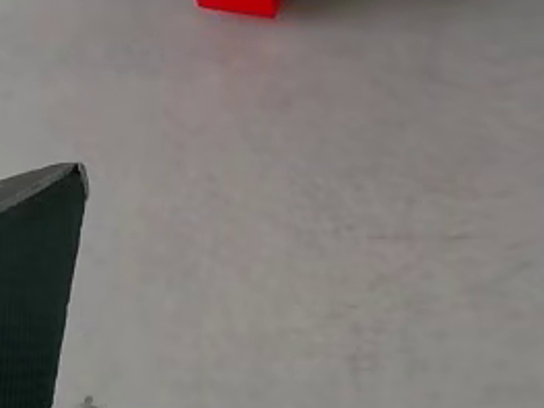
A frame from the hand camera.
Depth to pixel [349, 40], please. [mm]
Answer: Close to 300 mm.
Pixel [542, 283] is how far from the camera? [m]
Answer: About 0.224 m.
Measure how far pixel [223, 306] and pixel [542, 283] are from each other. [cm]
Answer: Just about 8.9 cm.
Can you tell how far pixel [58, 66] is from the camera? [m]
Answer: Somewhere near 0.301 m.
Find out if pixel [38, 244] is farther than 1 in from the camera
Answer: yep
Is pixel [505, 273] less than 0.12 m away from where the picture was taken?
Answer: nope
